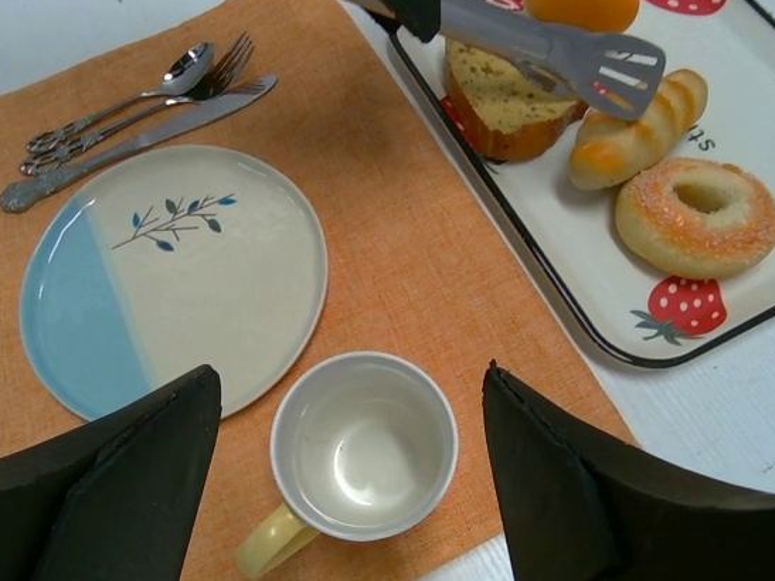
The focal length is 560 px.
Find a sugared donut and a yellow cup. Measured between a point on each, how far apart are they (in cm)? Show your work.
Sugared donut: at (697, 214), depth ≈ 34.2 cm
Yellow cup: at (363, 445), depth ≈ 32.6 cm
Offset in the image plane ≈ 25.0 cm
Depth offset = 34.2 − 32.6 = 1.6 cm
Distance = √(offset in the image plane² + depth offset²) = √(25.0² + 1.6²) = 25.1 cm
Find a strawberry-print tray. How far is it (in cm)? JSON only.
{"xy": [757, 114], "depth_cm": 40.8}
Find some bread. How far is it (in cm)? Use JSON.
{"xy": [636, 123], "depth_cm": 35.3}
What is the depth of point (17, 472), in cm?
7.6
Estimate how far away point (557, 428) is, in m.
0.100
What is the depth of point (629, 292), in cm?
36.4
